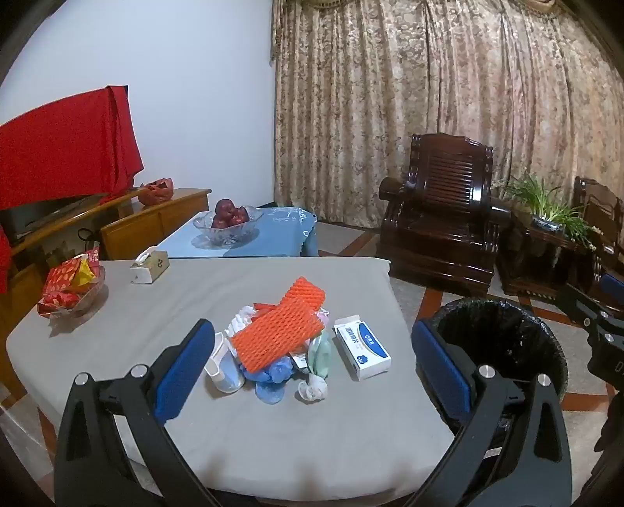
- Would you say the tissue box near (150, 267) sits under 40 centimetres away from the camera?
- No
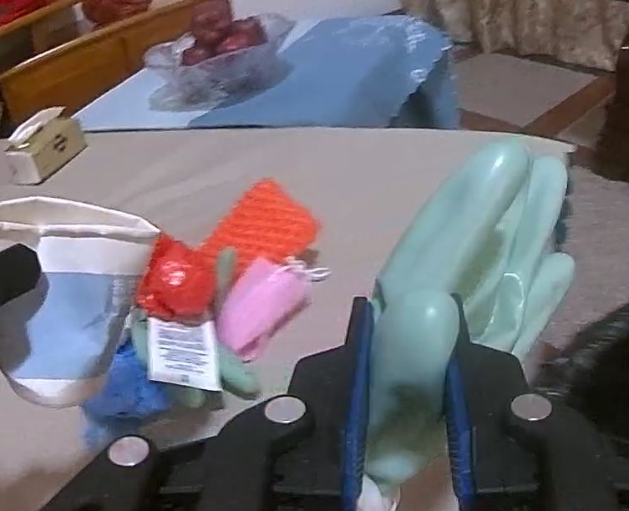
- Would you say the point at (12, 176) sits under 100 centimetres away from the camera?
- Yes
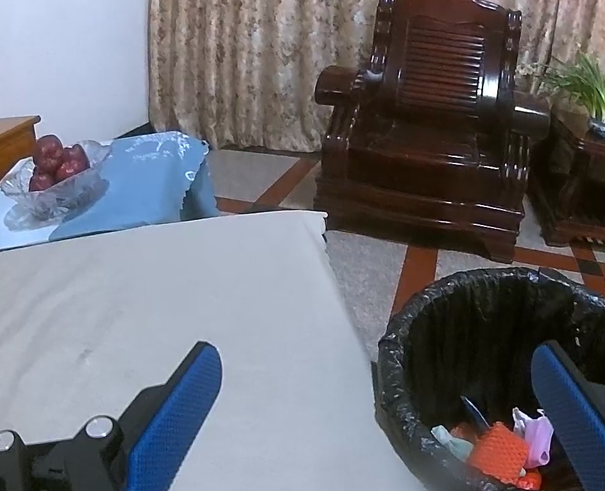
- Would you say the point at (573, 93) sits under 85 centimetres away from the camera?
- No
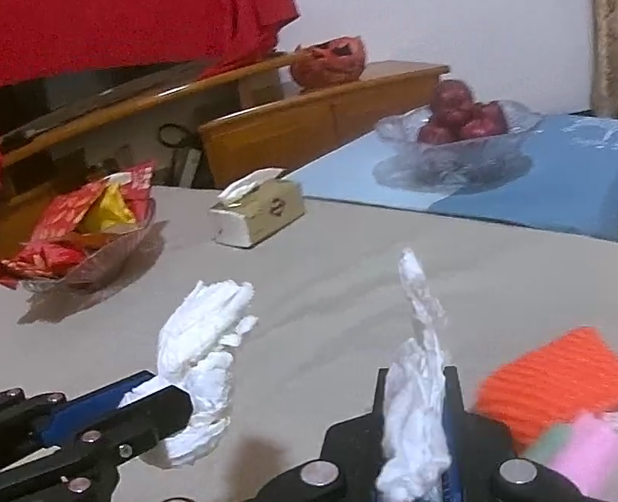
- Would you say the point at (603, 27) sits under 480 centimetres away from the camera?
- Yes
